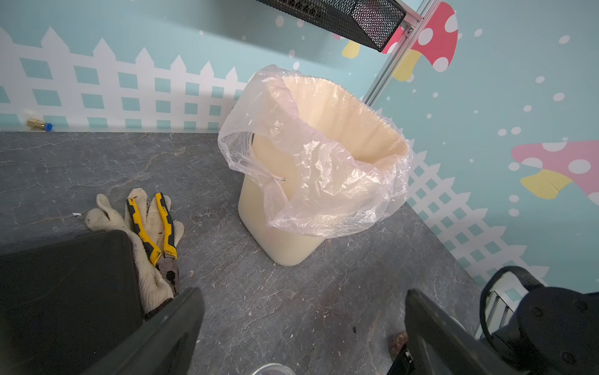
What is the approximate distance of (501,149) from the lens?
598 millimetres

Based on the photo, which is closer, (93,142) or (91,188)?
(91,188)

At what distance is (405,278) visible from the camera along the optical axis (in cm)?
52.3

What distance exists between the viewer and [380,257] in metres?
0.531

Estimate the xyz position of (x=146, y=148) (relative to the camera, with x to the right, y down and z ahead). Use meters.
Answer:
(-0.337, -0.068, 0.450)

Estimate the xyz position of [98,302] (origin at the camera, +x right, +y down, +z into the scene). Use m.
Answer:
(-0.218, 0.121, 0.223)

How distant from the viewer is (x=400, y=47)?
2.505 feet

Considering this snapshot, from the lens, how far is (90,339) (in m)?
0.205

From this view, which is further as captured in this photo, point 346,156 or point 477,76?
point 477,76

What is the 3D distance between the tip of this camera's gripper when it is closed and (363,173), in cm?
14.3

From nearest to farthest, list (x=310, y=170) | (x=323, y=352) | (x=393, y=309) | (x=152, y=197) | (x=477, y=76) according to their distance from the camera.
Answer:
(x=310, y=170) < (x=323, y=352) < (x=152, y=197) < (x=393, y=309) < (x=477, y=76)

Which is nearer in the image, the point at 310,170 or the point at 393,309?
the point at 310,170

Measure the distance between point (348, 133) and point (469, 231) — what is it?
1.871ft

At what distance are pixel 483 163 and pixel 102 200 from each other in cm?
91.6

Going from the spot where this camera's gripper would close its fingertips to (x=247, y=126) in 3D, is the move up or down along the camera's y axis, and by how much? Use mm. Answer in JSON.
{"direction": "up", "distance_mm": 111}

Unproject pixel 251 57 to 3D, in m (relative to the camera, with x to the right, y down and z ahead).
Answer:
(-0.130, -0.296, 0.531)

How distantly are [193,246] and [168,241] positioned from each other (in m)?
0.041

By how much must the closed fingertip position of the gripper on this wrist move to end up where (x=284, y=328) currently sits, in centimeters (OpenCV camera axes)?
(-2.9, 17.2, 24.4)

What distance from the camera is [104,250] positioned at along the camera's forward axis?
254mm

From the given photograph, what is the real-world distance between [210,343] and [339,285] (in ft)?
0.816

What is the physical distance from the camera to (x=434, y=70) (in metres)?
0.697

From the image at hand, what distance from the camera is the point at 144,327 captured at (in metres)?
0.068

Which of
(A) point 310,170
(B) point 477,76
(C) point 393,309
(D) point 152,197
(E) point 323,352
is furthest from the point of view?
(B) point 477,76

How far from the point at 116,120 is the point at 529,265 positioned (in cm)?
111.4

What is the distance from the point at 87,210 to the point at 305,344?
0.402 metres

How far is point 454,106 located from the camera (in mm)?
668

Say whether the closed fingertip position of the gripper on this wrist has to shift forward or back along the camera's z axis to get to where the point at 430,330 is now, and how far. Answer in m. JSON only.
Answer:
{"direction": "back", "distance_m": 0.018}
